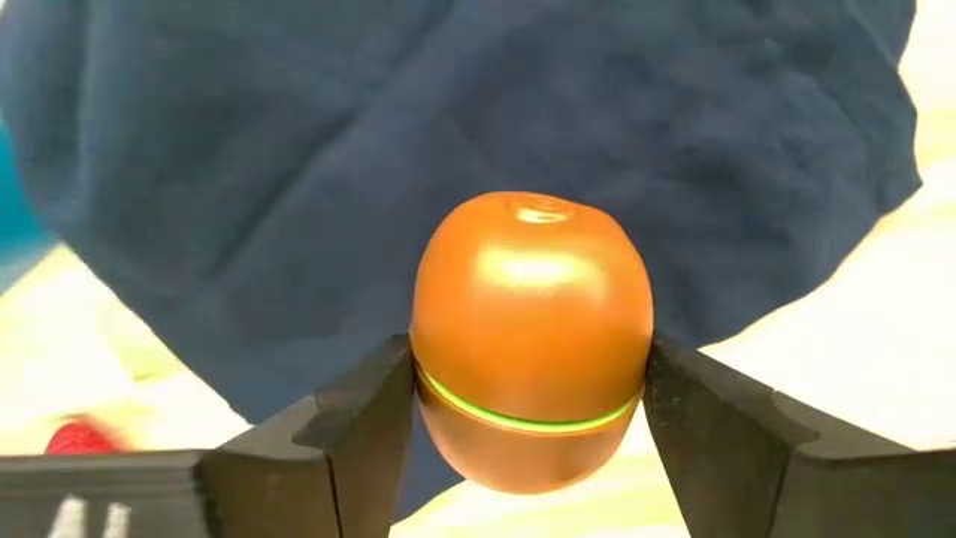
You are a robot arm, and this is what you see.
Would you say the dark cloth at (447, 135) is less than 3.6 centimeters from the gripper's fingertips?
1: Yes
2: No
Answer:
2
Which direction and how far sideways to align the fingertips with the brown fruit?
Answer:
Left 0.3 centimeters.
Is the brown fruit higher or lower than the gripper's aim point in the wrist camera, and by what distance?
Answer:
Up 1.6 centimeters.
